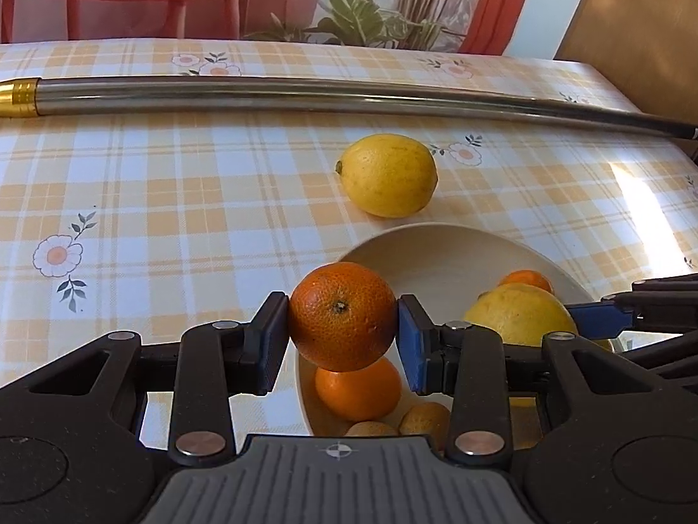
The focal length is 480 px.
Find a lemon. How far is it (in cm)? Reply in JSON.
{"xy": [387, 175], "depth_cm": 28.8}
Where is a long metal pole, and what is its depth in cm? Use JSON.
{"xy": [285, 95], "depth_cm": 36.6}
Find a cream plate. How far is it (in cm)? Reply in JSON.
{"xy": [412, 251], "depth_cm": 27.6}
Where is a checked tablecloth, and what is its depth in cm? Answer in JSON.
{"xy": [31, 206], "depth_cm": 25.5}
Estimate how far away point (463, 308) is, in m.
0.270
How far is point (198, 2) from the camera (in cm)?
70.1
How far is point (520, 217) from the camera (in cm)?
35.3
